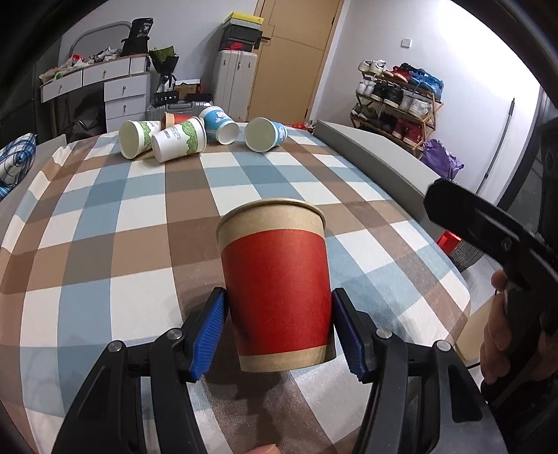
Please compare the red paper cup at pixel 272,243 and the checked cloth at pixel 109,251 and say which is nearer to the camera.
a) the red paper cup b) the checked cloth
a)
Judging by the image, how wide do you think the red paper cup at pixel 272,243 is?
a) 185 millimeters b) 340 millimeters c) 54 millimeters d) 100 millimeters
c)
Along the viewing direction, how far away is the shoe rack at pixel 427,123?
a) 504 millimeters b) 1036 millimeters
b)
